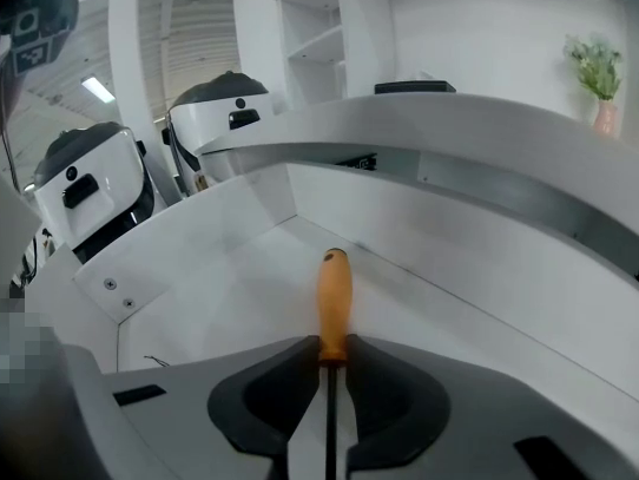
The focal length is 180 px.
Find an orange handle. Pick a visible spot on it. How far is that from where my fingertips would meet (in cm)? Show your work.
Where the fingertips would meet: pixel (328, 330), depth: about 10.7 cm
Orange handle: pixel (334, 283), depth: about 13.2 cm
Forward = object depth - fingertip depth = 13.2 - 10.7 = 2.5 cm
Right of the fingertips: about 0.3 cm
Down from the fingertips: about -2.5 cm
Total distance = sqrt(forward^2 + right^2 + down^2) = sqrt(2.5^2 + 0.3^2 + (-2.5)^2) = 3.5 cm
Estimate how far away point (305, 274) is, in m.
0.167
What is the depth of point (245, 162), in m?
0.192
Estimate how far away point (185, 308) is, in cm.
13.8
